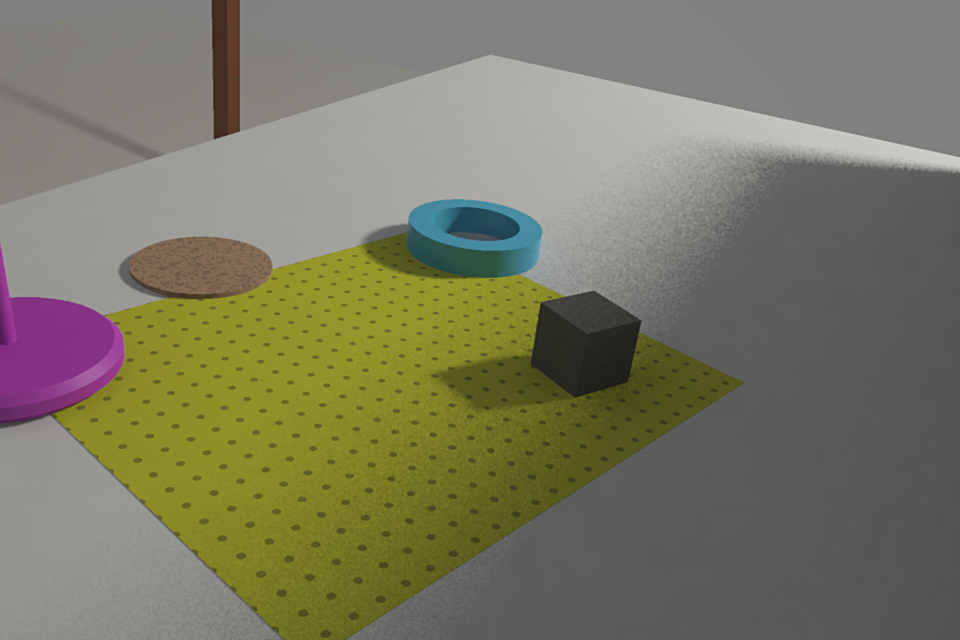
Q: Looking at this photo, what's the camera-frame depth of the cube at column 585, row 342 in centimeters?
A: 58.2 centimeters
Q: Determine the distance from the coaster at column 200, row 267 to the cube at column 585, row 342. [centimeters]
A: 30.4 centimeters
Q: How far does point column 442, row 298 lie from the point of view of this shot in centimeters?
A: 70.7 centimeters
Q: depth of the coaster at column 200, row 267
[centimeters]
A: 69.7 centimeters
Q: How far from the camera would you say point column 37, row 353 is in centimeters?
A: 54.1 centimeters
